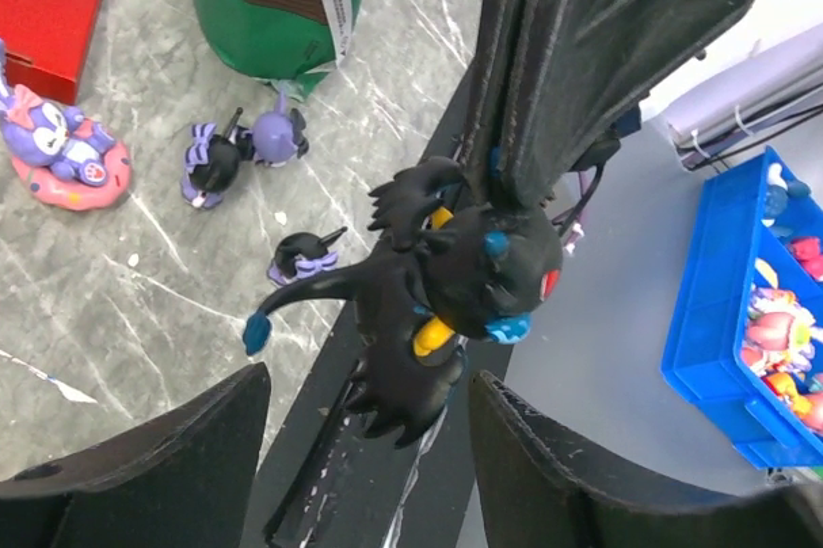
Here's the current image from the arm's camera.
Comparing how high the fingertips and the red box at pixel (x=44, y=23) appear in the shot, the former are lower.
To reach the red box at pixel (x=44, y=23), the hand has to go left.
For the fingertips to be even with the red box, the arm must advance 0.255 m.
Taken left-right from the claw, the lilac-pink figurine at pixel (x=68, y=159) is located 0.180 m left.
